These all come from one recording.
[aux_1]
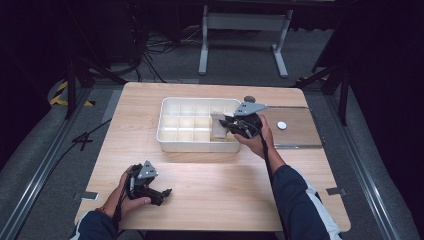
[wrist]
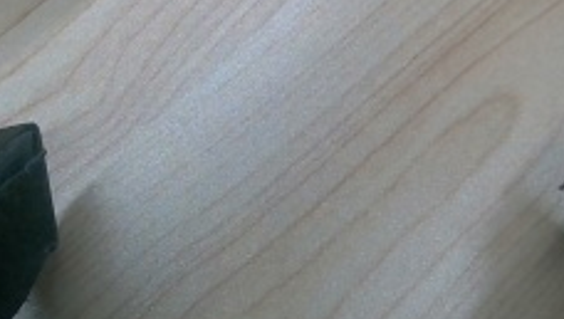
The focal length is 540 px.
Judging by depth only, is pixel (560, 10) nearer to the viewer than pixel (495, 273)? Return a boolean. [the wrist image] False
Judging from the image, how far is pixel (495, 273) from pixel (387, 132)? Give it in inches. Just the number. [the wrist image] 1.3
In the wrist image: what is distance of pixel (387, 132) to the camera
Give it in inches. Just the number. 4.1
